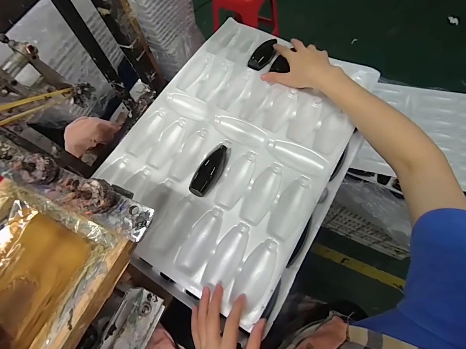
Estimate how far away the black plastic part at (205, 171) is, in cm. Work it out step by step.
Edges: (227, 147), (192, 193)
Actual size ≈ 9.8 cm
Apparent size = √((227 − 192)² + (193 − 147)²) = 58 px
Focal length ≈ 250 px
Distance from the camera = focal length × actual size / apparent size = 250 × 9.8 / 58 = 42.2 cm
